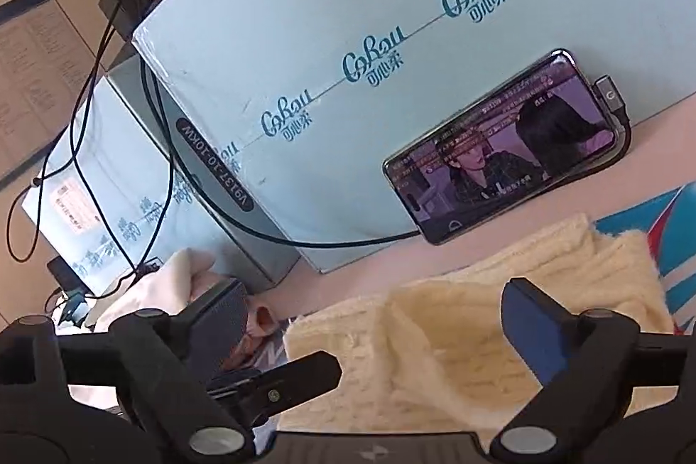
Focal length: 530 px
If I poke the phone on its right side, will it slide toward the centre of the photo?
Answer: yes
In a horizontally flipped print of this photo, which half, right or left, should you tell a friend to check for the phone?
Answer: left
